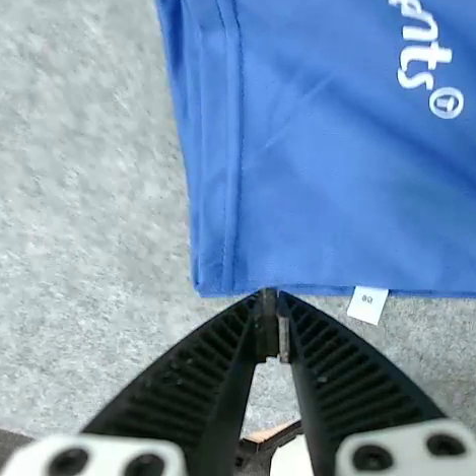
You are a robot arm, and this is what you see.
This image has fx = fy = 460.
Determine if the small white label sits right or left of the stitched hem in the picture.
right

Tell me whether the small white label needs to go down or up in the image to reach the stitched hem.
up

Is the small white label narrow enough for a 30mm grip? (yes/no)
yes

